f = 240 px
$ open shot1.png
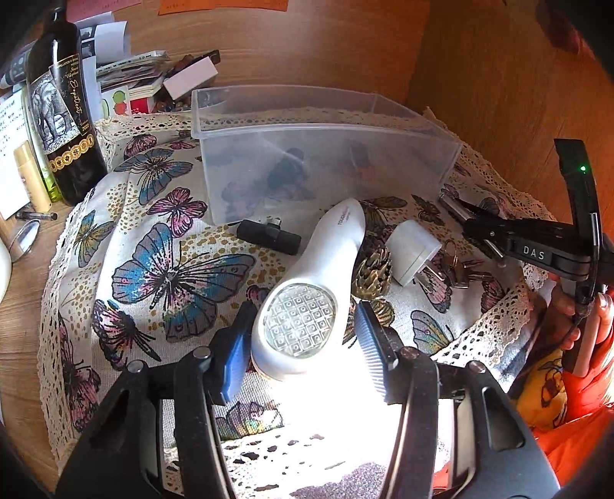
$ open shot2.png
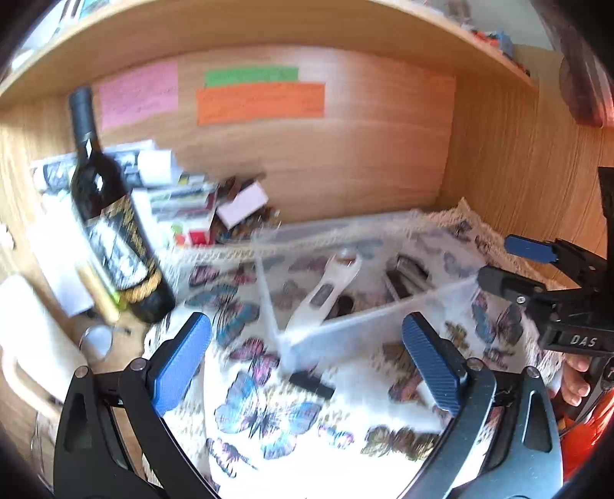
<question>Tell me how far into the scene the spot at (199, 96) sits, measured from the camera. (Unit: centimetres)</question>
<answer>28.0 centimetres.</answer>
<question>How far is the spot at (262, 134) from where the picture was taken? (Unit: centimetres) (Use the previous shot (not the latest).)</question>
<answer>12.7 centimetres.</answer>
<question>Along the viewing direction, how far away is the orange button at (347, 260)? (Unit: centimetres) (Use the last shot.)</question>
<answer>30.1 centimetres.</answer>
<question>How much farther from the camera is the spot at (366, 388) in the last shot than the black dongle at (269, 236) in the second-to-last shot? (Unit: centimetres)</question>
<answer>3.6 centimetres.</answer>
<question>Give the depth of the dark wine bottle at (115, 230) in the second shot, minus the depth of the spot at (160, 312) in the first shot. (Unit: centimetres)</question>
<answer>6.5 centimetres.</answer>
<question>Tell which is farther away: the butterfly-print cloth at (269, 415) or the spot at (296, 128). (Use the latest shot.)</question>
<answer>The spot at (296, 128).</answer>
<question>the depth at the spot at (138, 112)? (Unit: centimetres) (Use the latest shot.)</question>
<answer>25.5 centimetres.</answer>
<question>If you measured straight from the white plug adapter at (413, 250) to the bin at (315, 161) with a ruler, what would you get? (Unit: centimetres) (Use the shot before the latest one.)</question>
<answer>9.0 centimetres.</answer>
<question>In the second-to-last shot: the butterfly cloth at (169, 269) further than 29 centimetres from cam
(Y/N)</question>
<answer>N.</answer>
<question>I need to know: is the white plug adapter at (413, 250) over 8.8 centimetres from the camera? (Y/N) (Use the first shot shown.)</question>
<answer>Y.</answer>
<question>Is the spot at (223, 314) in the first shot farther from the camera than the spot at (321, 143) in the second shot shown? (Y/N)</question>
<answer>N.</answer>
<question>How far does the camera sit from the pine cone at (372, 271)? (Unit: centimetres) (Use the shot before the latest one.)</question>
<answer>13.6 centimetres.</answer>
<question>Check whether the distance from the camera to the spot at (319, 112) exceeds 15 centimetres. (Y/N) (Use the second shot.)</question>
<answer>Y.</answer>
